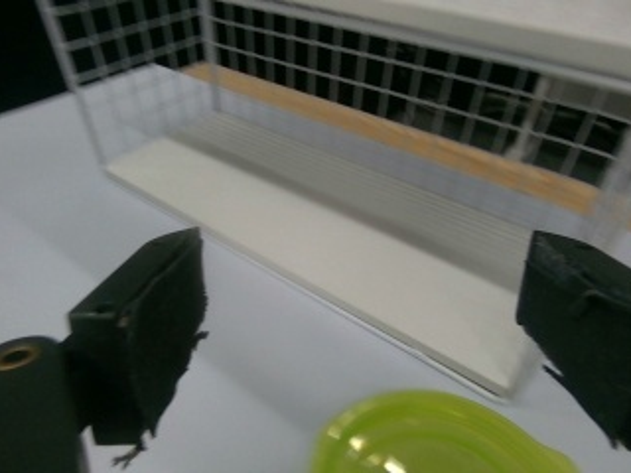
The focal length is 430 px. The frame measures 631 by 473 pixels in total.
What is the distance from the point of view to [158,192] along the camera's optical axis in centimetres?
38.3

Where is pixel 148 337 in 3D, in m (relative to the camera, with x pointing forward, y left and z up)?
(0.070, 0.027, -0.017)

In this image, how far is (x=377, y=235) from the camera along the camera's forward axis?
1.131 ft

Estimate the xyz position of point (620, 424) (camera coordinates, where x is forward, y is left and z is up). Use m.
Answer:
(0.066, -0.047, -0.029)

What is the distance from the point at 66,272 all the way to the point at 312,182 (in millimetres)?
215

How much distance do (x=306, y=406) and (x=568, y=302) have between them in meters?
0.20

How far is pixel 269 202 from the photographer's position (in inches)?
14.75

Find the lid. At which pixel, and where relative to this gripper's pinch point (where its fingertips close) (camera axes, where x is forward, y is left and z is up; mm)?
(430, 434), offset (115, -52, -100)

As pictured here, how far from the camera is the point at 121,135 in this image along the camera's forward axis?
1.598 ft

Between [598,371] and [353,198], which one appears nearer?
[598,371]

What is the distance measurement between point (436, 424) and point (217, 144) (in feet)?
1.10

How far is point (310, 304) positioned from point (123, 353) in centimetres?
24.8

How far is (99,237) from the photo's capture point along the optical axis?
1.167ft

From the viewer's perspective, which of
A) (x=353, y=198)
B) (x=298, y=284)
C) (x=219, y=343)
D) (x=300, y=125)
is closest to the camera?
(x=219, y=343)

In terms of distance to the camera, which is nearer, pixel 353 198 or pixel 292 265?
pixel 292 265

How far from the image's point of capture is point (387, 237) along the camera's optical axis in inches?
13.47

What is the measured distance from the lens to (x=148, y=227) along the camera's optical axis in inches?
14.47

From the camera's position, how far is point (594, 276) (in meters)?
0.07
